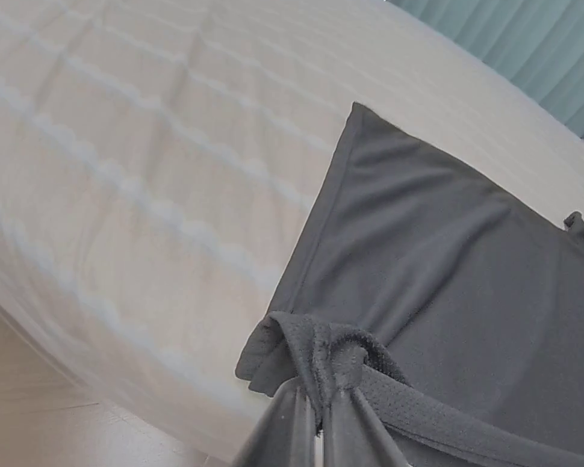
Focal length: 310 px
Depth difference? point (222, 63) vs. point (543, 385). [inches] A rough figure will do. Spell it out.
Five inches

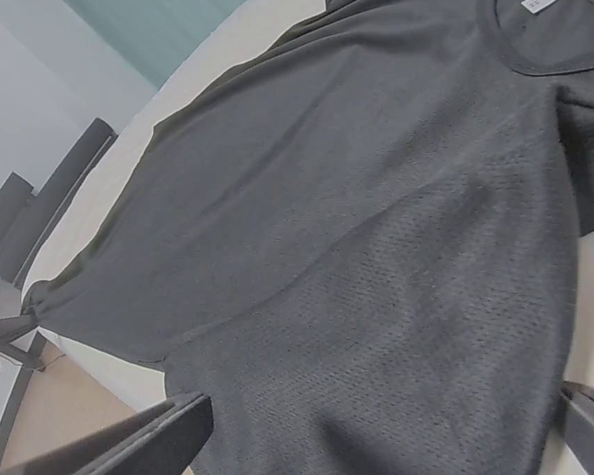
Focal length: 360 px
Depth difference? point (386, 23) vs. point (476, 195). [inches] A rough figure will do. Spell it out.
Six inches

